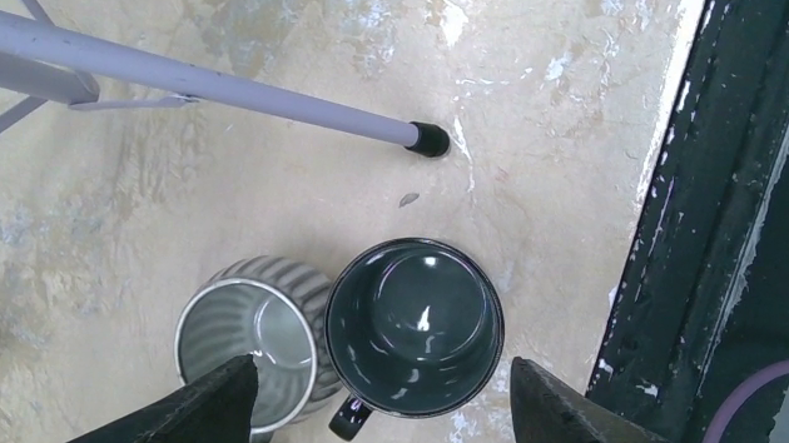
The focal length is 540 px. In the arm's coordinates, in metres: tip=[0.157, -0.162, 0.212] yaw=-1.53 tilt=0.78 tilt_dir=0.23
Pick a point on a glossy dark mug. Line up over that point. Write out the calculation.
Glossy dark mug: pixel (412, 308)
Going straight down, the gripper lands at: (452, 294)
Error right in the picture ≈ -0.025 m
Error up in the picture ≈ -0.010 m
Picture right, in the arm's axes = (cos(yaw), sin(yaw)) = (cos(-1.53), sin(-1.53)) = (0.041, -0.999)
Picture up, in the arm's axes = (-sin(yaw), cos(yaw)) = (0.999, 0.041)
Move = error right × picture right + error up × picture up = -0.025 × (0.041, -0.999) + (-0.010) × (0.999, 0.041) = (-0.011, 0.025) m
Goal = tip + move = (0.157, -0.162) + (-0.011, 0.025) = (0.146, -0.137) m
Length of the move = √((-0.011)² + 0.025²) = 0.027 m
Lined up already (within 0.02 m)? 0.027 ≥ 0.02, so no
